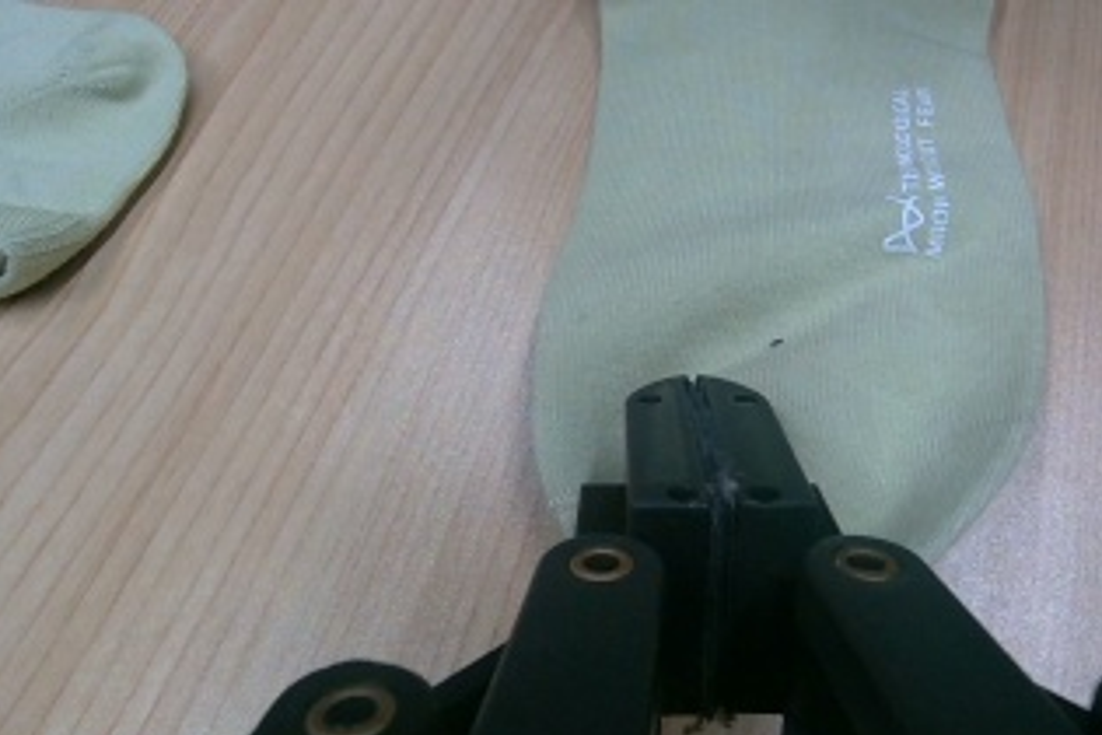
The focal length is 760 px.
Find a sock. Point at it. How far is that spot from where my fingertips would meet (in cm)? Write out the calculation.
Where the fingertips would meet: pixel (684, 471), depth ≈ 11.4 cm
Sock: pixel (802, 260), depth ≈ 11.2 cm
Forward = object depth - fingertip depth = 11.2 - 11.4 = -0.2 cm
Right of the fingertips ≈ 1.8 cm
Down from the fingertips ≈ -3.1 cm
Distance = √(forward² + right² + down²) = √((-0.2)² + 1.8² + (-3.1)²) = 3.6 cm
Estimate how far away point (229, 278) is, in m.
0.141
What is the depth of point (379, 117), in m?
0.158
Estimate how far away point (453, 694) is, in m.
0.065
